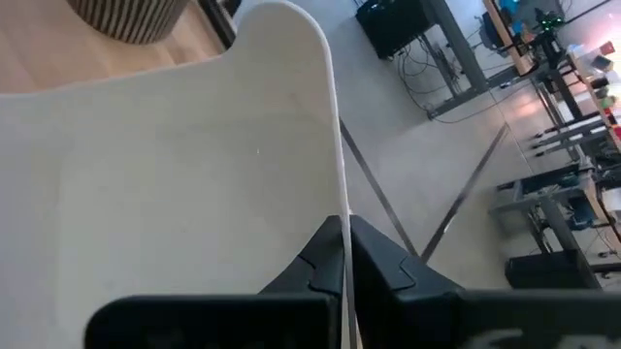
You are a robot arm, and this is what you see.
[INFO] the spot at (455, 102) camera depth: 3.25 m
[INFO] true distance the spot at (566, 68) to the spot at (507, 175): 1.44 m
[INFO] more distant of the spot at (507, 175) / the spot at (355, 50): the spot at (507, 175)
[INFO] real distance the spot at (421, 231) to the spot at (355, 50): 1.57 m
